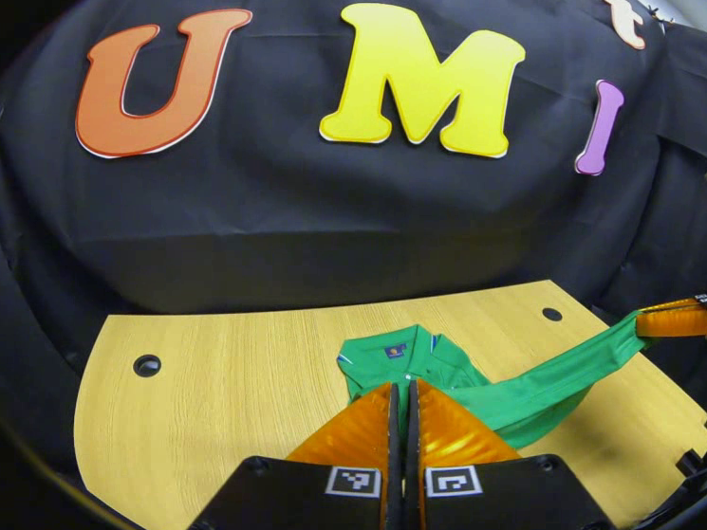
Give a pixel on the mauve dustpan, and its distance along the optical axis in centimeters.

not visible

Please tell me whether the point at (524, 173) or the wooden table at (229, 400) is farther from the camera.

point at (524, 173)

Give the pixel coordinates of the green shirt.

(409, 357)

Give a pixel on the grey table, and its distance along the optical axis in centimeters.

not in this picture

